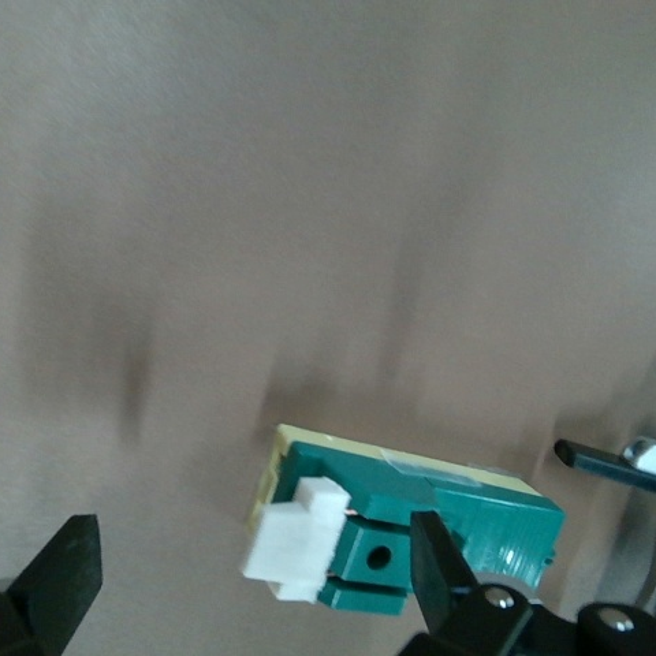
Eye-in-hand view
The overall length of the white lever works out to 4.0 centimeters.
